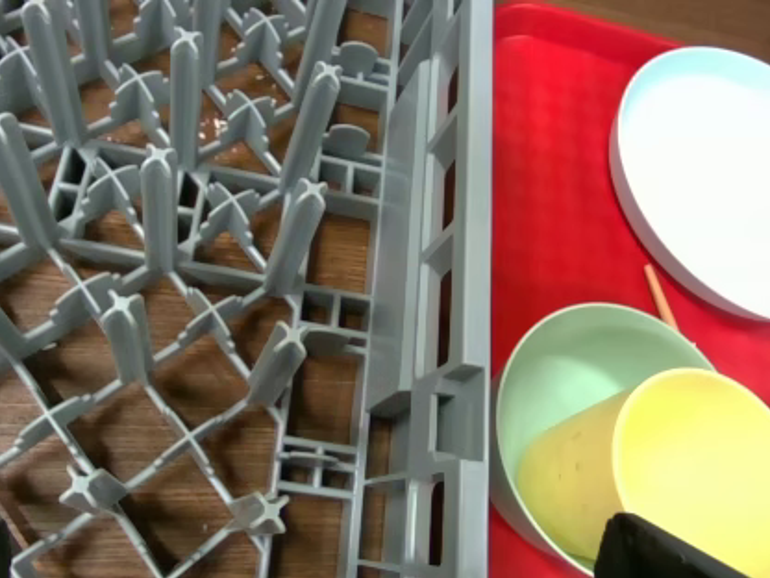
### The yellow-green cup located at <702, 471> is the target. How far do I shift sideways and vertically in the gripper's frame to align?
Right 15.5 cm, then down 7.6 cm

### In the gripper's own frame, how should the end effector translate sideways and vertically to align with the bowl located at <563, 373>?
Right 13.0 cm, then down 7.7 cm

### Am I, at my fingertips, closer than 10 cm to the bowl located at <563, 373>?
Nope

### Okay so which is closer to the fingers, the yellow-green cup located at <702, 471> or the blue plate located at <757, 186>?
The yellow-green cup

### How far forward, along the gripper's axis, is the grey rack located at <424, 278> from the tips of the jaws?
15.3 cm

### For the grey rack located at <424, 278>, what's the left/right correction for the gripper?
Right 4.8 cm

